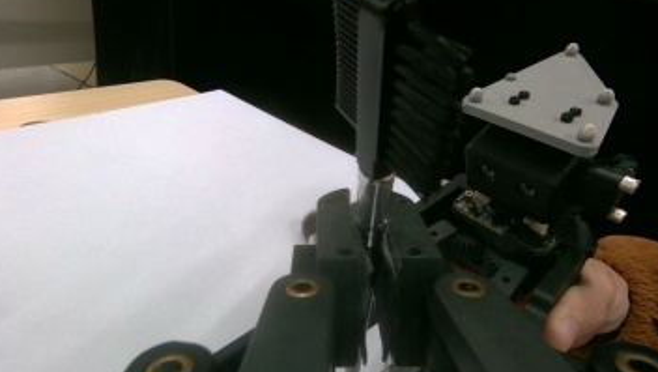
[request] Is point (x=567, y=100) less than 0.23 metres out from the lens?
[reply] yes
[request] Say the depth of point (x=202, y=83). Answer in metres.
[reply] 1.345 metres
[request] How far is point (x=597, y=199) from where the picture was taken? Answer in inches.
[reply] 7.0 inches
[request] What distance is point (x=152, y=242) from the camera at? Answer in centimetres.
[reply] 30.5 centimetres
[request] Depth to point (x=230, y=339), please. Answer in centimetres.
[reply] 25.4 centimetres
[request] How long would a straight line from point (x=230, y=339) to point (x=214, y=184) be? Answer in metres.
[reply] 0.180 metres
